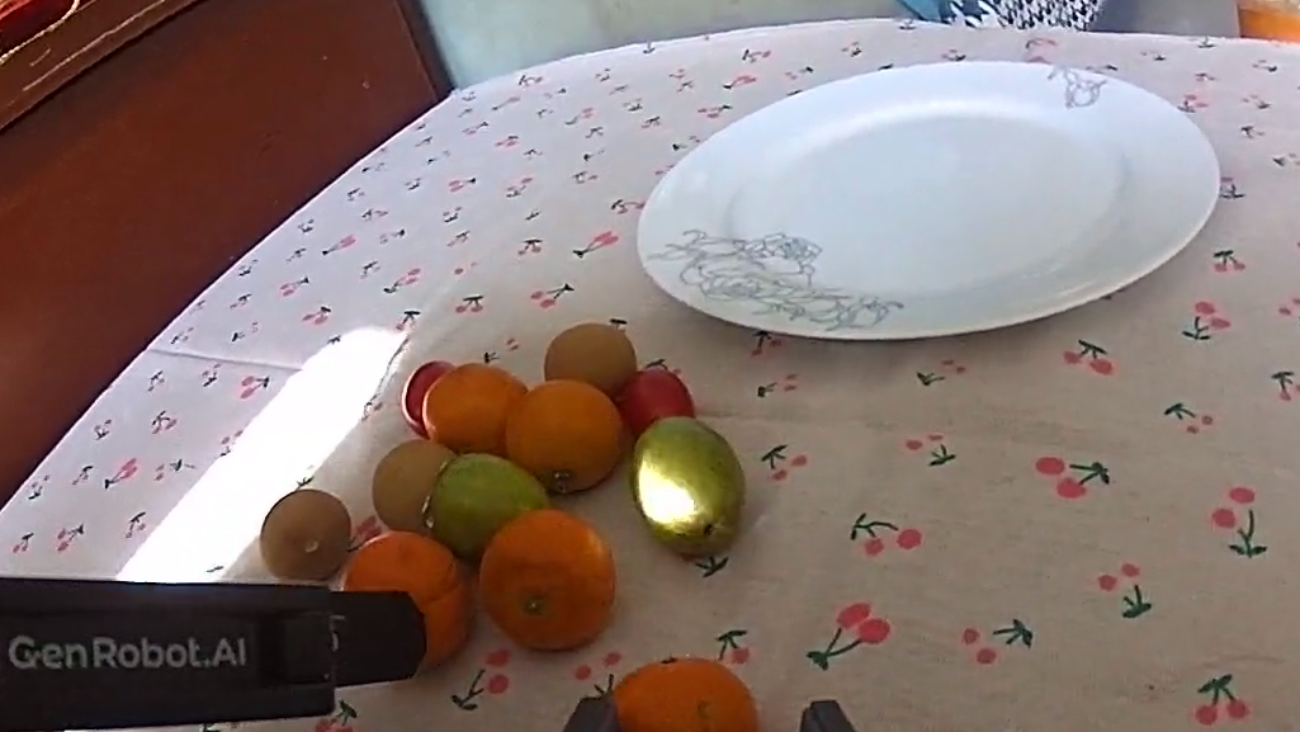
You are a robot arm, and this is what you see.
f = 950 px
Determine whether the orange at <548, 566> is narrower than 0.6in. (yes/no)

No.

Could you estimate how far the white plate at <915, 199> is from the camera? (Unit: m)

I'd estimate 0.318m.

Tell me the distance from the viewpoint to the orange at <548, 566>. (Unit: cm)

Roughly 20.9cm.

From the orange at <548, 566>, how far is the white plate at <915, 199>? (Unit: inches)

7.8in

